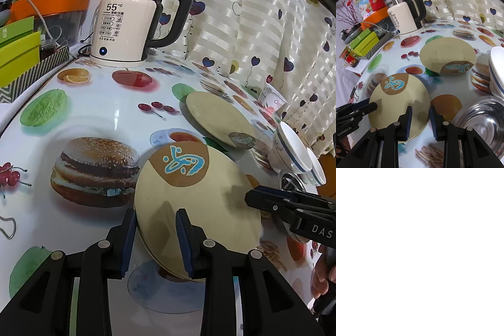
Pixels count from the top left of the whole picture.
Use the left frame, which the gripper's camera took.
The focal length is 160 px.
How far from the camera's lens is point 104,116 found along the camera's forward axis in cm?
19.6

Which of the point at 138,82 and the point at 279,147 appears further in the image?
the point at 138,82

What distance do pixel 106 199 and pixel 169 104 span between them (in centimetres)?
19.4

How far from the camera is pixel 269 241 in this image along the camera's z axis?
17.7cm

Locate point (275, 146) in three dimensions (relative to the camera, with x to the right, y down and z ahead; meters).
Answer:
(0.203, -0.042, 0.248)

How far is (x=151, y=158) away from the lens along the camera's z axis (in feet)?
0.485

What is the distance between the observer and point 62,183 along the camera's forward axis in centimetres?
13.1

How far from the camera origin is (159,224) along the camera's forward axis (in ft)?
0.402

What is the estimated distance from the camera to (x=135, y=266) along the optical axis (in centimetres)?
11.6

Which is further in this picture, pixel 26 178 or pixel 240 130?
pixel 240 130

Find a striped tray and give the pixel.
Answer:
[18,87]

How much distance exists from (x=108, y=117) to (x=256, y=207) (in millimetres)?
212

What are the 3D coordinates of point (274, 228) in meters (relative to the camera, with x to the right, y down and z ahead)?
(0.168, 0.090, 0.193)

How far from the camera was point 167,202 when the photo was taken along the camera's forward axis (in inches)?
5.45

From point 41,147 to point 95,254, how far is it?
0.495ft

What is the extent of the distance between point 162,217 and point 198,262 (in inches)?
2.56

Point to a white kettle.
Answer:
(124,31)

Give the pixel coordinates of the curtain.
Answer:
(285,51)

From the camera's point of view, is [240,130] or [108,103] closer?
[108,103]

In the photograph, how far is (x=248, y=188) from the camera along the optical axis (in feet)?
0.601
